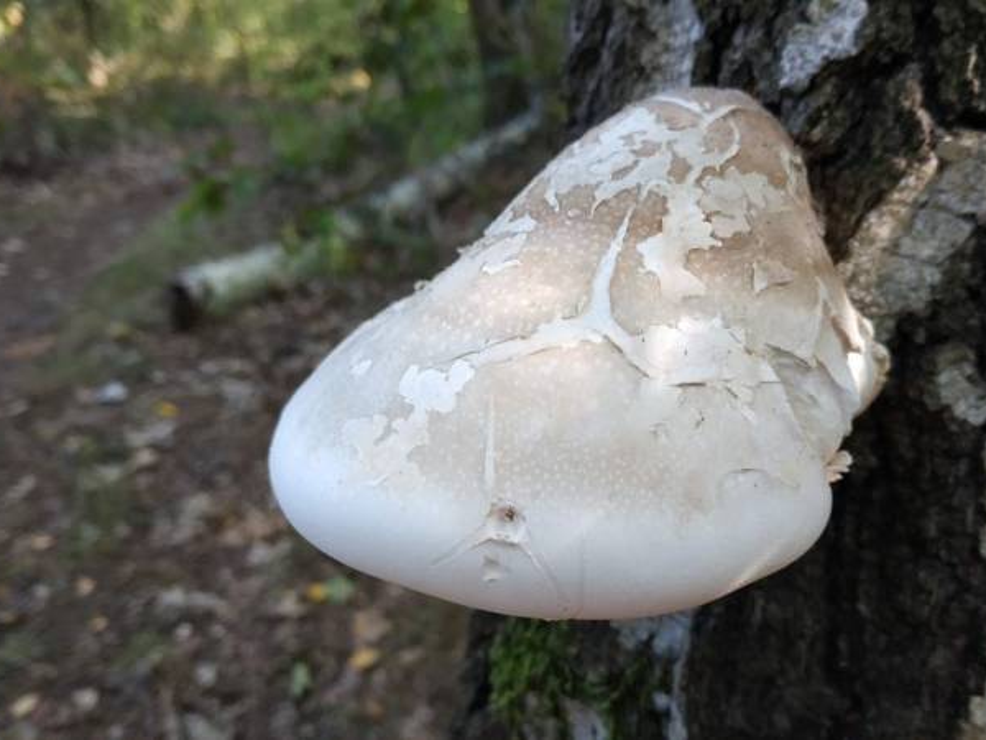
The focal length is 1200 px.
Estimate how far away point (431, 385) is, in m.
0.832
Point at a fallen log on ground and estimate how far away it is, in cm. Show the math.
Position in the image: (375, 208)
Edge pixels: (171, 313), (539, 125)
Size in pixels = sqrt((539 - 171)^2 + (313 - 125)^2) = 413 px
Real size: about 95.0 cm
Distance from the camera = focal length * real size / size in pixels = 1200 * 95.0 / 413 = 276.0 cm
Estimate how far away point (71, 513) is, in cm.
195.9
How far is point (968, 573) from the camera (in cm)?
91.6
